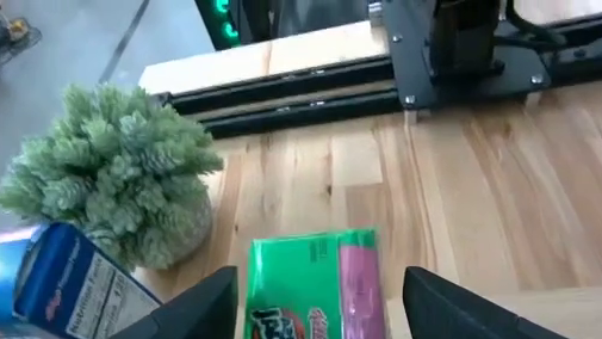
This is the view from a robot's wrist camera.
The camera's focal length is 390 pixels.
### If the hand sits mid-frame, which side of it, left or right, has less room to spare because of the blue cereal box at column 26, row 303?
Options: left | right
left

### Annotating this image, I draw a line starting at the gripper and ending at the potted plant. Does it head left or right?
Options: right | left
left

